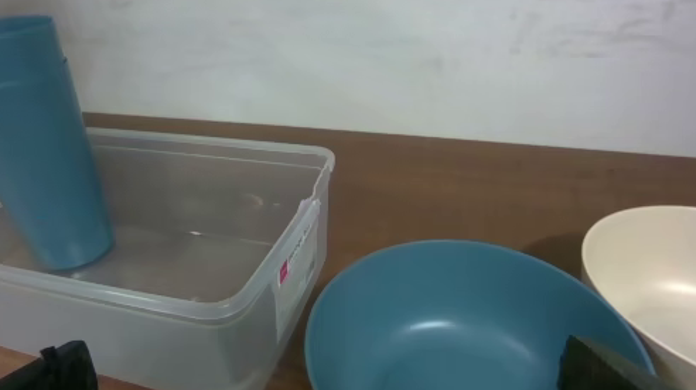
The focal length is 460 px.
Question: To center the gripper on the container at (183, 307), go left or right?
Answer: left

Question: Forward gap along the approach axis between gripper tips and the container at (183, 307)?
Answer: 11 cm

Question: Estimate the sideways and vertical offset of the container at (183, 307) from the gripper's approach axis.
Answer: 7 cm to the left / 7 cm down

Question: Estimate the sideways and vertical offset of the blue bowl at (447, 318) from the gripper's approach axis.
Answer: 9 cm to the right / 13 cm down

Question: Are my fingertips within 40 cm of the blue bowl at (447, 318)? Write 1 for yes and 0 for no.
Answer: 1

